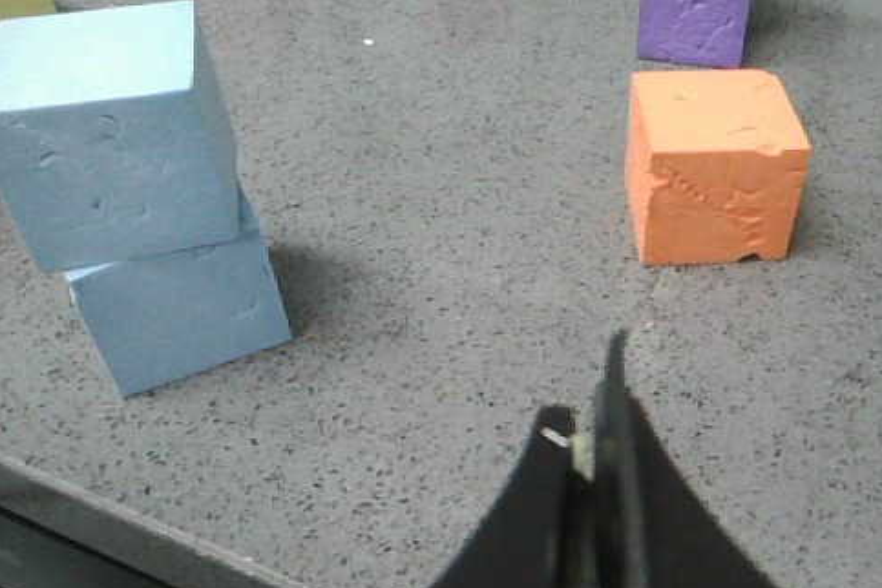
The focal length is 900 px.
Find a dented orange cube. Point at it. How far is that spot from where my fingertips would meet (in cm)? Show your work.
Where the fingertips would meet: pixel (598, 472), depth ≈ 11.7 cm
Dented orange cube: pixel (720, 150), depth ≈ 34.4 cm
Forward = object depth - fingertip depth = 34.4 - 11.7 = 22.7 cm
Right of the fingertips ≈ 5.3 cm
Down from the fingertips ≈ -6.1 cm
Distance = sqrt(forward^2 + right^2 + down^2) = sqrt(22.7^2 + 5.3^2 + (-6.1)^2) = 24.1 cm
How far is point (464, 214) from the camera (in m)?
0.405
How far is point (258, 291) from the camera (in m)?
0.323
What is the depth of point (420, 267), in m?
0.377
